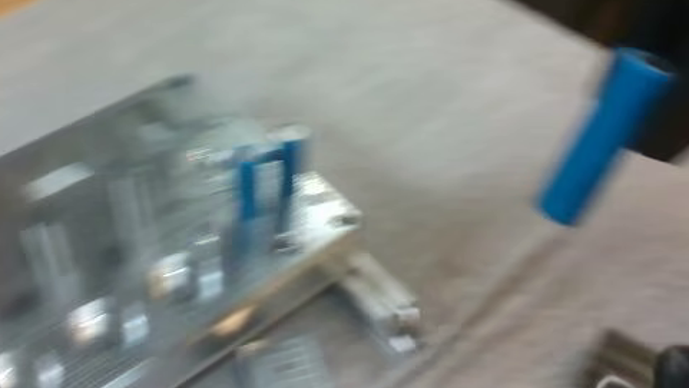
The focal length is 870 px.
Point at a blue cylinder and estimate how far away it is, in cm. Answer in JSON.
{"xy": [639, 75], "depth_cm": 27.0}
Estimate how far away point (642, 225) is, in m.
0.598
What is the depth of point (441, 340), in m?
0.529
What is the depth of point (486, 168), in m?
0.634
